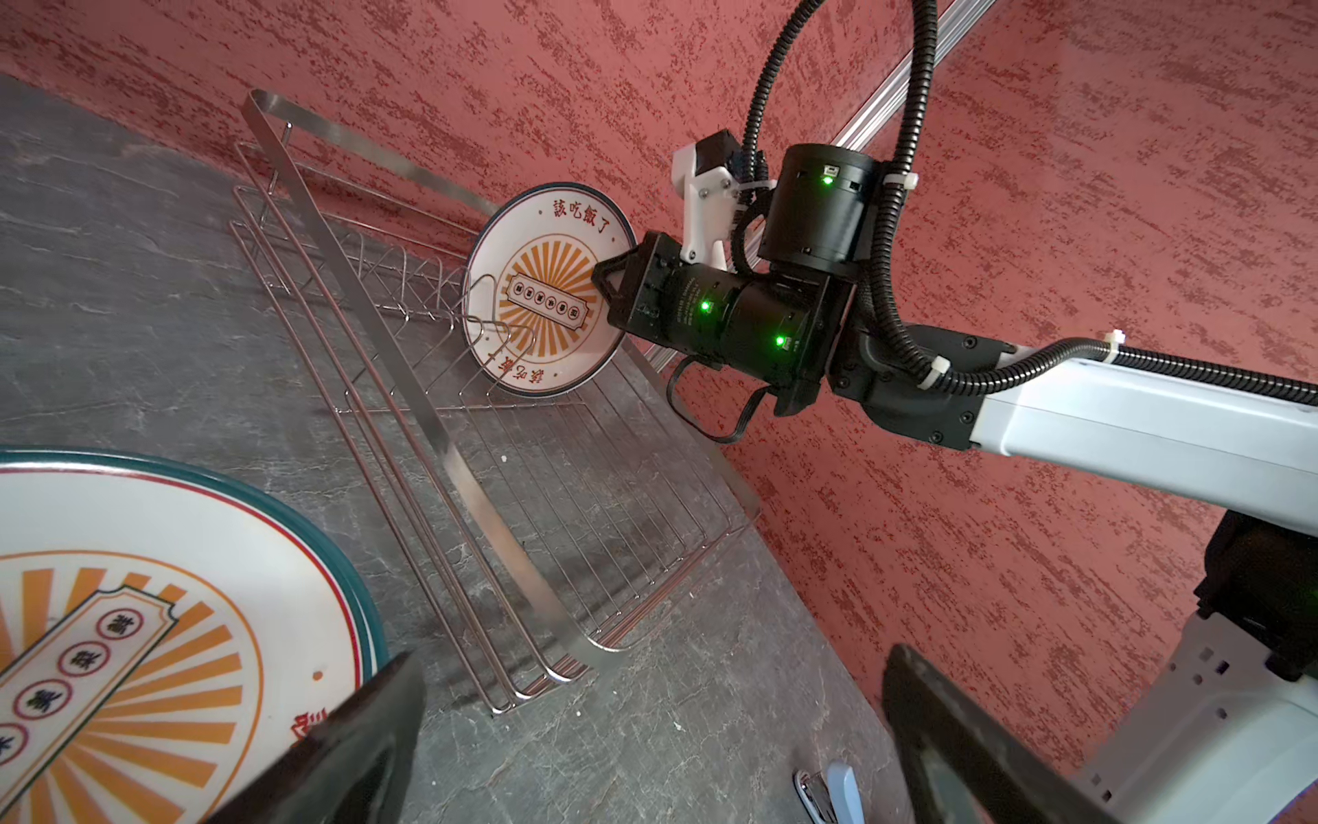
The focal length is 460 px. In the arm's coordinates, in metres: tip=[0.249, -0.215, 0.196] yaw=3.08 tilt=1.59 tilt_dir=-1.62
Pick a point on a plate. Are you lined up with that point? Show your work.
Plate: pixel (542, 338)
Where the gripper would land if it went straight down: below the picture
Offset right in the picture ≈ -0.045 m
Offset up in the picture ≈ 0.343 m
Picture right, in the arm's axes = (cos(yaw), sin(yaw)) = (cos(3.08), sin(3.08)) = (-0.998, 0.062)
Picture up, in the arm's axes = (-sin(yaw), cos(yaw)) = (-0.062, -0.998)
Move = offset right × picture right + offset up × picture up = -0.045 × (-0.998, 0.062) + 0.343 × (-0.062, -0.998) = (0.024, -0.345) m
Target = tip + move = (0.249, -0.215) + (0.024, -0.345) = (0.273, -0.560) m
Distance to move = √(0.024² + (-0.345)²) = 0.346 m
Lined up (within 0.02 m)? 0.346 ≥ 0.02, so no
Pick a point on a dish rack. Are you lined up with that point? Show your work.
Dish rack: pixel (556, 507)
Where the gripper would land if it went straight down: below the picture
Offset right in the picture ≈ 0.051 m
Offset up in the picture ≈ 0.284 m
Picture right, in the arm's axes = (cos(yaw), sin(yaw)) = (cos(3.08), sin(3.08)) = (-0.998, 0.062)
Picture up, in the arm's axes = (-sin(yaw), cos(yaw)) = (-0.062, -0.998)
Move = offset right × picture right + offset up × picture up = 0.051 × (-0.998, 0.062) + 0.284 × (-0.062, -0.998) = (-0.069, -0.280) m
Target = tip + move = (0.249, -0.215) + (-0.069, -0.280) = (0.180, -0.495) m
Distance to move = √((-0.069)² + (-0.280)²) = 0.288 m
Lined up (within 0.02 m)? 0.288 ≥ 0.02, so no
